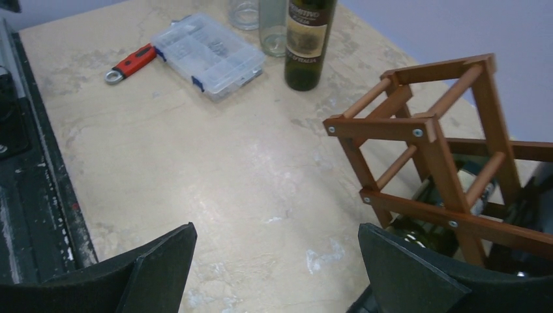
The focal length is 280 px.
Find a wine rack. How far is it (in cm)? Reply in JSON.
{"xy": [415, 128], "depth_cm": 23.6}
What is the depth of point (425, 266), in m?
0.081
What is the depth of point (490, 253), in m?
0.284
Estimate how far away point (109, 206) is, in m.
0.424
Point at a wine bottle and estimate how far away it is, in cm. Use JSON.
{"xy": [419, 231], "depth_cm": 31.7}
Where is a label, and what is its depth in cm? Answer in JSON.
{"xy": [308, 21], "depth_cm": 43.0}
